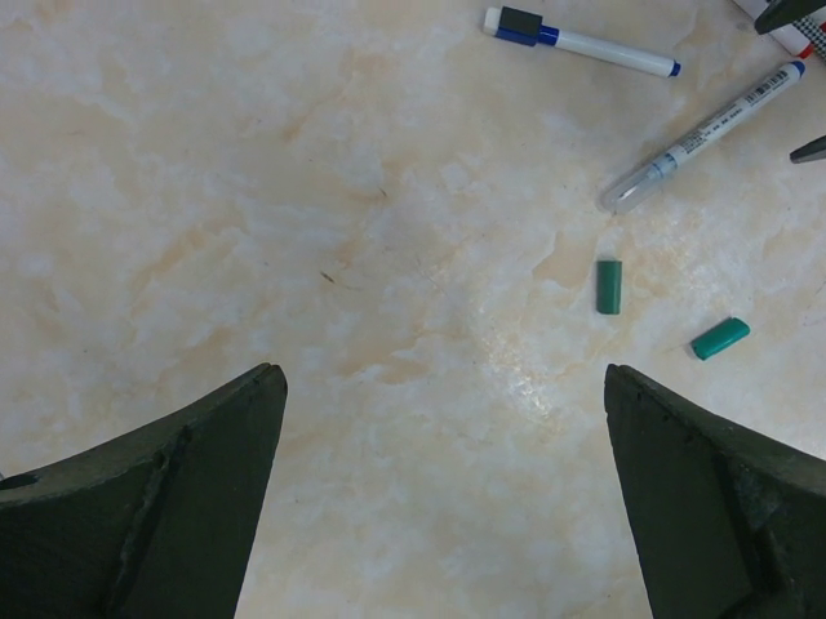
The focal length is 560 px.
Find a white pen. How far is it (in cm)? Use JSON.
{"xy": [640, 183], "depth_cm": 30.8}
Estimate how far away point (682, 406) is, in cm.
11.1
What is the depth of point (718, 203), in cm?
32.1
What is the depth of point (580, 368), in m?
0.323
